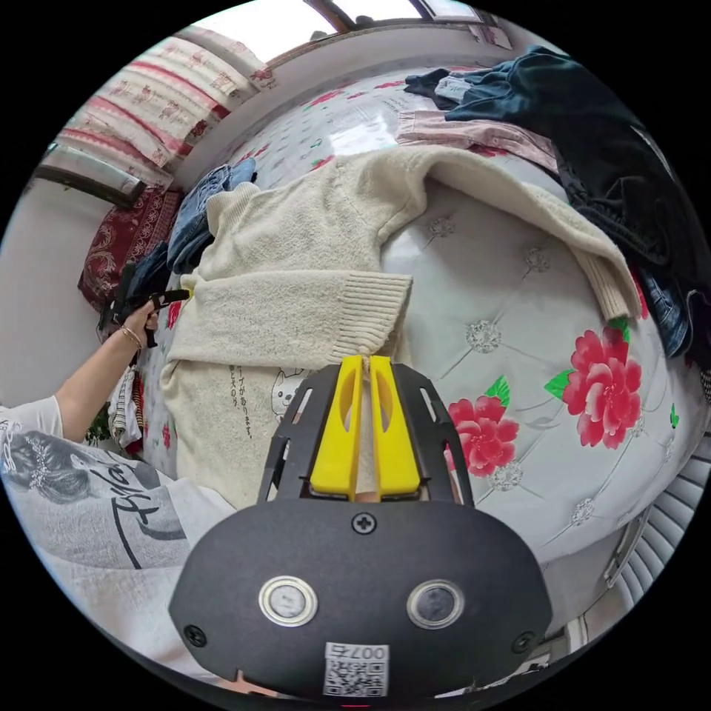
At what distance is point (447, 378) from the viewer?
21.1 cm

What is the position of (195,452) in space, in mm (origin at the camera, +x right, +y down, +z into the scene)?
(-376, 208, 373)

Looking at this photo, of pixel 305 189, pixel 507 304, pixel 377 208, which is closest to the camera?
pixel 507 304

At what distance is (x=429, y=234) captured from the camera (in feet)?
0.78

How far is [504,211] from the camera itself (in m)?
0.20

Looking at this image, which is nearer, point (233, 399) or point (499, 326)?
point (499, 326)

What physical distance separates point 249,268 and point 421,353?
0.35 meters

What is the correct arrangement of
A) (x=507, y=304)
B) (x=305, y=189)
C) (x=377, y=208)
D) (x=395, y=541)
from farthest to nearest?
(x=305, y=189), (x=377, y=208), (x=507, y=304), (x=395, y=541)

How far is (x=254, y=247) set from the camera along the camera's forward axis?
34.5 cm

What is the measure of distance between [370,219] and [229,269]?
32.7cm

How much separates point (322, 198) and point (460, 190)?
0.23 m

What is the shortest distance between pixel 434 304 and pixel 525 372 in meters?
0.13

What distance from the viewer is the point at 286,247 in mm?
315

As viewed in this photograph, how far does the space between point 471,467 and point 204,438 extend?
19.09 inches

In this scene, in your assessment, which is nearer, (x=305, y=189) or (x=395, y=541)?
(x=395, y=541)

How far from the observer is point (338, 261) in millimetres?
265

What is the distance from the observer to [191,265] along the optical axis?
53.8 centimetres

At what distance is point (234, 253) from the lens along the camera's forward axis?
376mm

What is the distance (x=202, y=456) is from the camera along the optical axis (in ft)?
1.17

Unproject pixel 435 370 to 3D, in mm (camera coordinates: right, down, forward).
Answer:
(87, 8, 217)

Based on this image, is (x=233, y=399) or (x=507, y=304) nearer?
(x=507, y=304)

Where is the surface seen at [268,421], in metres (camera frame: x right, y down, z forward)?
(-0.126, 0.084, 0.278)

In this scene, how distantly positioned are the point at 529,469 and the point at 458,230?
0.30 metres
